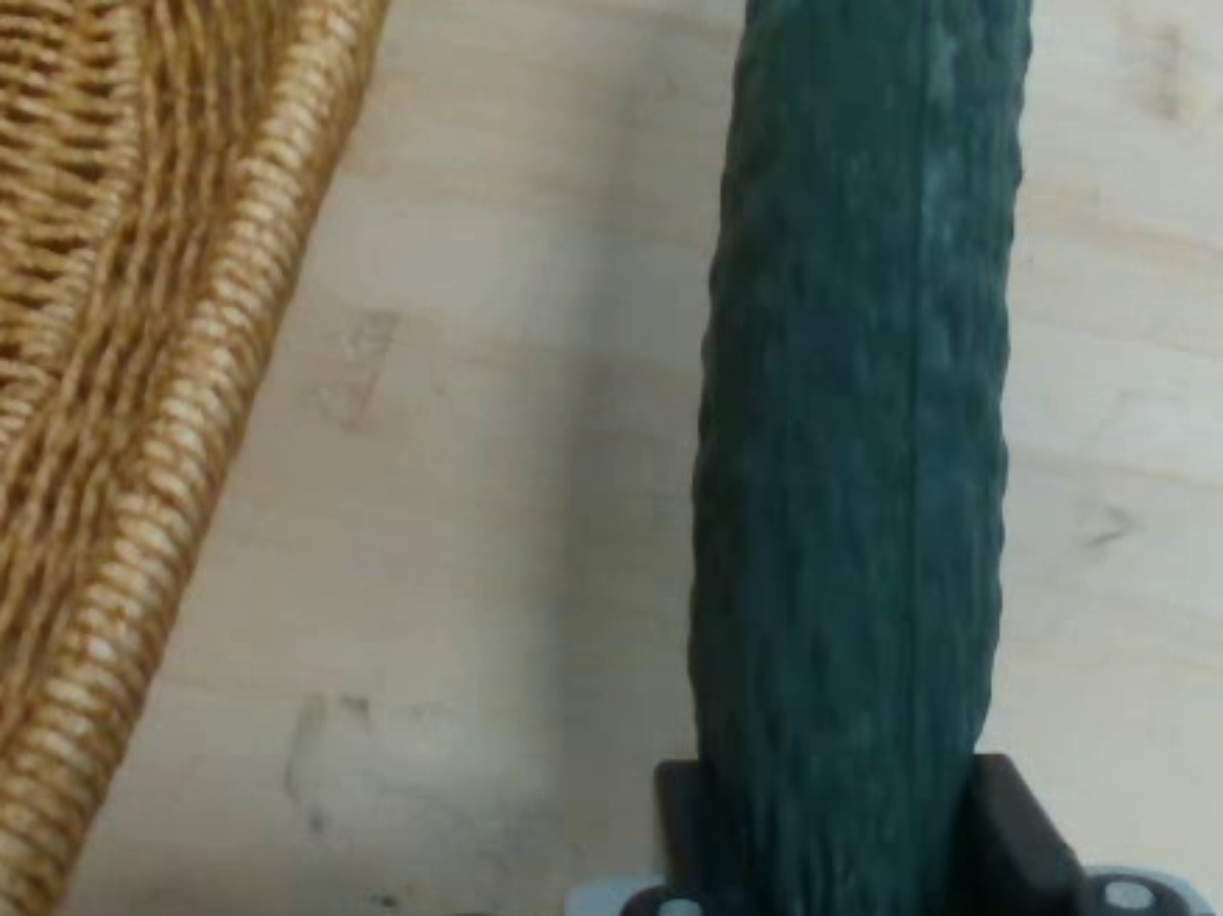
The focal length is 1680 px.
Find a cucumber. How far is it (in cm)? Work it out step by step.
Location: (858, 529)
Opposite edges: (694, 544), (1001, 554)
Span in pixels = sqrt((1001 - 694)**2 + (554 - 544)**2) = 307 px
Physical span ~ 3.4 cm
Depth = focal length * physical span / span in pixels = 1680 * 3.4 / 307 = 18.6 cm
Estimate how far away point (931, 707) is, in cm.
17.9
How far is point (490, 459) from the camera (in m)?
0.273
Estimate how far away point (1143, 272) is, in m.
0.297
